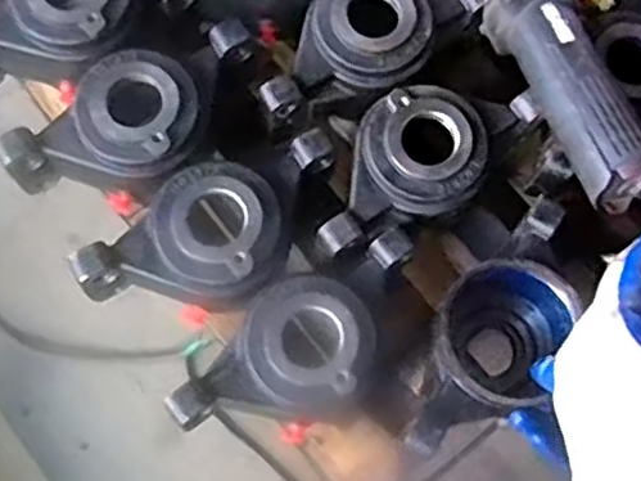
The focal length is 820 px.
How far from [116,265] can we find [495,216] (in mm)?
332

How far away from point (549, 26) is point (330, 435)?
38.6cm

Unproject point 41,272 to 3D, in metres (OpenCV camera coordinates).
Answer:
(-0.281, 0.032, 0.828)

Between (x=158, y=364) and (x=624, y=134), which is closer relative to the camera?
(x=624, y=134)

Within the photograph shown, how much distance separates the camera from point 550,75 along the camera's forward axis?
651 mm

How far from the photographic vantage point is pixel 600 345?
1.170 ft

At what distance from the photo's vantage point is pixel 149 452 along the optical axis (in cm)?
79.0

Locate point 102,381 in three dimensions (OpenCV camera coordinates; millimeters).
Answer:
(-213, 137, 801)

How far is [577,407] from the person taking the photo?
358mm

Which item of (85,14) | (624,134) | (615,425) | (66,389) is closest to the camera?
(615,425)

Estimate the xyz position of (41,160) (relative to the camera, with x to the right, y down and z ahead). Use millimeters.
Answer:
(-230, -66, 678)

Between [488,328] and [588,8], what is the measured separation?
29.6 centimetres

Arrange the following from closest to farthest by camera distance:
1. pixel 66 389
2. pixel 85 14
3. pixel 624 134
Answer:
pixel 624 134 → pixel 85 14 → pixel 66 389

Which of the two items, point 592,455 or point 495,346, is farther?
point 495,346

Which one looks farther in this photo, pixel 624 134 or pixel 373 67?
pixel 373 67

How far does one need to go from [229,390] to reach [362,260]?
0.15 meters

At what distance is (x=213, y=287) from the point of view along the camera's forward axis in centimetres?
65.0

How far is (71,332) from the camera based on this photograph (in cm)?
81.2

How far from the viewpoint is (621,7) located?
722mm

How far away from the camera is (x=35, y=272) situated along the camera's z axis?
0.83 m

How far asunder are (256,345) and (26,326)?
312 mm

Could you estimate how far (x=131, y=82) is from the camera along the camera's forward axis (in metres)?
0.66

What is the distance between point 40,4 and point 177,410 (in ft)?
1.17
